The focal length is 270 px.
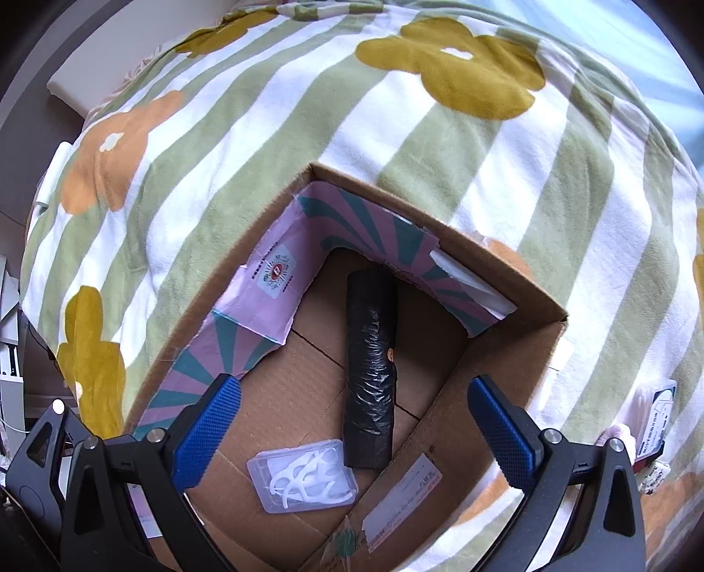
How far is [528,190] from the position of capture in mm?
193

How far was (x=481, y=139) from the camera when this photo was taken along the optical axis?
0.202 meters

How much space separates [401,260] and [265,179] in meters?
0.160

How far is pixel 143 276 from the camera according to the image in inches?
10.37

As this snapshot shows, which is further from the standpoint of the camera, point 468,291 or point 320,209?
point 320,209

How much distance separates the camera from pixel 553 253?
0.186 meters

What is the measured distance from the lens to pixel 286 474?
17.7 centimetres

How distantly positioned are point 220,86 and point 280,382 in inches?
15.95

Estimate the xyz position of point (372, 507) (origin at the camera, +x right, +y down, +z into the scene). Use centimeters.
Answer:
(1.4, 13.9, 13.9)

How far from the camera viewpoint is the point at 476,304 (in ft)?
0.489

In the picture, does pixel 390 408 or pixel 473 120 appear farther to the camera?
pixel 473 120

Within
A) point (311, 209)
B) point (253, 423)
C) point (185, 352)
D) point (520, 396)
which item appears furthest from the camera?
point (253, 423)

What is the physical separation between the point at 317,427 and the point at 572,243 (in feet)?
0.902

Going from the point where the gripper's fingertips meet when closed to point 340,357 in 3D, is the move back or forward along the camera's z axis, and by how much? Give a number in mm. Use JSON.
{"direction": "forward", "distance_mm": 68}

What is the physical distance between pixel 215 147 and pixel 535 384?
36.2cm

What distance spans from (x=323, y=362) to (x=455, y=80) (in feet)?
1.039

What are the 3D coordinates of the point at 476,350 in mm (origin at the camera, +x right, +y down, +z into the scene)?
(86, 36, 168)

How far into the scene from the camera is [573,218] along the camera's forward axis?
7.12 inches

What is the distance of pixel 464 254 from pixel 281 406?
0.172 metres

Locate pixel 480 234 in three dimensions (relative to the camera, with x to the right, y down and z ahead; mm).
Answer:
(106, -52, 199)

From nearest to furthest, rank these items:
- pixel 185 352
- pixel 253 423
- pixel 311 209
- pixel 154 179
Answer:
1. pixel 185 352
2. pixel 311 209
3. pixel 253 423
4. pixel 154 179

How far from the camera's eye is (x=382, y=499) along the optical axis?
0.137m

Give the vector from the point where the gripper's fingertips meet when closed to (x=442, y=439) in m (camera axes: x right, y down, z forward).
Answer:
(0.052, 0.046, 0.004)

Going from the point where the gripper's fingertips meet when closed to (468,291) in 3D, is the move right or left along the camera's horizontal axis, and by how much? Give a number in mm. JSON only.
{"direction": "right", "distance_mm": 61}

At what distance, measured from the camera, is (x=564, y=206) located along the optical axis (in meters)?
0.183

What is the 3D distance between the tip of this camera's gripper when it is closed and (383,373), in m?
0.056
